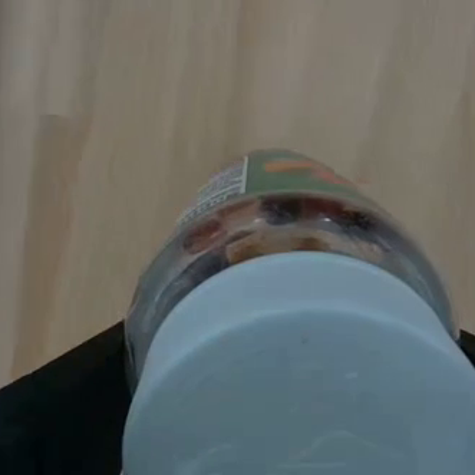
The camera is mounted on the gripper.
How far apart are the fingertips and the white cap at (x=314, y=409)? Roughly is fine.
0.05 metres
